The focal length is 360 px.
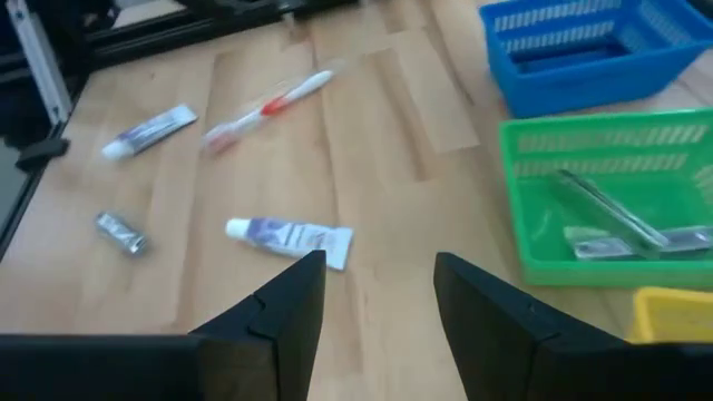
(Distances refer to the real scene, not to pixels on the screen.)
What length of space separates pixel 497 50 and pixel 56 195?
469 millimetres

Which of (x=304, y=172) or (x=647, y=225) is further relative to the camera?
(x=304, y=172)

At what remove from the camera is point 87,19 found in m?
0.527

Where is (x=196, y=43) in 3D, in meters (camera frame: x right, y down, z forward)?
(-0.225, -0.227, 0.516)

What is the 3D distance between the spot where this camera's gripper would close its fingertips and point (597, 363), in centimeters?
6.7

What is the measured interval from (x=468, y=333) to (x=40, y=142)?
55.5 cm

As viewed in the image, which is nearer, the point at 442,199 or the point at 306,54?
the point at 442,199

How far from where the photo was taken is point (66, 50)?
0.495 metres

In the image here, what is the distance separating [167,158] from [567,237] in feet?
1.249

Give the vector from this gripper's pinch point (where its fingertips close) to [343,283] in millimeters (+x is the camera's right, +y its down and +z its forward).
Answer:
(-18, 42, 161)

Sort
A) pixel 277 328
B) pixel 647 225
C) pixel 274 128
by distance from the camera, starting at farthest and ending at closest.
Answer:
pixel 274 128 → pixel 647 225 → pixel 277 328

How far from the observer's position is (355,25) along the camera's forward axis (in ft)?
1.536

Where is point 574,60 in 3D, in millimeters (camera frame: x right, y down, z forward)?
(221, -141, 358)

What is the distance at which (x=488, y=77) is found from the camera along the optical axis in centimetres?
36.8

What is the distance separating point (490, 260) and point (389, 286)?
0.075 m

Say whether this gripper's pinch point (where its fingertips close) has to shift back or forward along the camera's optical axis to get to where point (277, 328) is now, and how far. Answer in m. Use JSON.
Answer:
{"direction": "back", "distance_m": 0.047}

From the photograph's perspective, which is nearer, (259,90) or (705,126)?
(705,126)

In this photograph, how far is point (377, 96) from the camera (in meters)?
0.382

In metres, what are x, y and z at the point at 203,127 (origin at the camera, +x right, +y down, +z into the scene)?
(-0.169, -0.084, 0.405)

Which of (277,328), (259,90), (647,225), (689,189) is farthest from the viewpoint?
(259,90)

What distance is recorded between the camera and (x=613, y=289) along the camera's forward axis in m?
0.233

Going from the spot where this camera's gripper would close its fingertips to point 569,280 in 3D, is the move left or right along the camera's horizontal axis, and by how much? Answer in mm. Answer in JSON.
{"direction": "right", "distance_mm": 123}

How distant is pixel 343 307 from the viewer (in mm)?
259

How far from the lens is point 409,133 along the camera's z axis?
0.344 meters

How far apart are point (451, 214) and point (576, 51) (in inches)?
9.04

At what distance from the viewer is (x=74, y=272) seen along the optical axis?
32.1 cm

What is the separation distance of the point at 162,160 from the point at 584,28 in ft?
1.488
